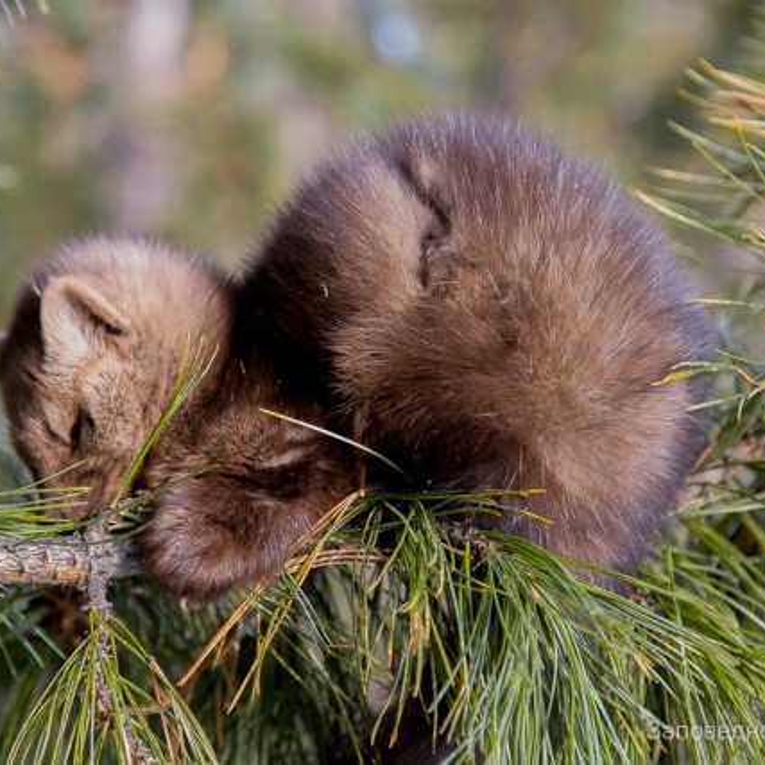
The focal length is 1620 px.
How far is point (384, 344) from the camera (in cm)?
57.6
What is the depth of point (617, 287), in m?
0.568
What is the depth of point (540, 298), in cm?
56.6
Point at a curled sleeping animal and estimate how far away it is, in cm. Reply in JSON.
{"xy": [380, 352], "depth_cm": 57.5}
